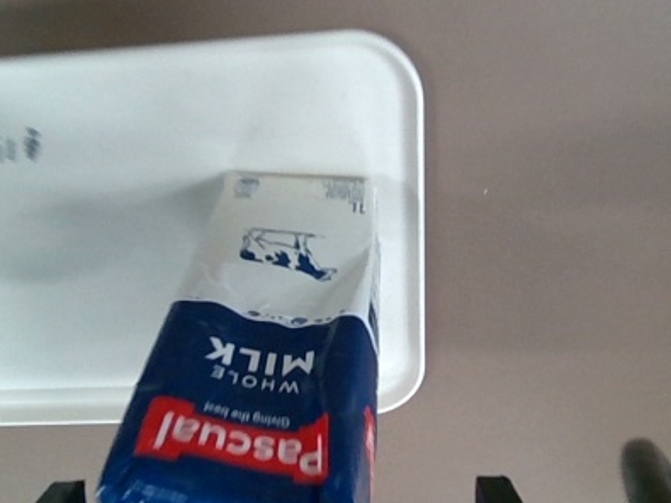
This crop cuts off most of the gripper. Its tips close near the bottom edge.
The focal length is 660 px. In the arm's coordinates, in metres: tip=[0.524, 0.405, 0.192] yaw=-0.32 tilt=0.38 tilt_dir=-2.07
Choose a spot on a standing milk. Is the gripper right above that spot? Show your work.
Standing milk: pixel (255, 434)
Where the gripper would land: (284, 473)
Offset right in the image ≈ -0.009 m
Offset up in the image ≈ 0.000 m
Image right, in the arm's axes = (cos(yaw), sin(yaw)) = (cos(-0.32), sin(-0.32)) = (0.949, -0.315)
Image up, in the arm's axes = (-sin(yaw), cos(yaw)) = (0.315, 0.949)
Move = offset right · image right + offset up · image up = -0.009 · (0.949, -0.315) + 0.000 · (0.315, 0.949) = (-0.009, 0.003) m
Goal = tip + move = (0.524, 0.405) + (-0.009, 0.003) = (0.515, 0.408) m
Length of the move = √((-0.009)² + 0.003²) = 0.009 m
Lined up (within 0.02 m)? 0.009 < 0.02, so yes
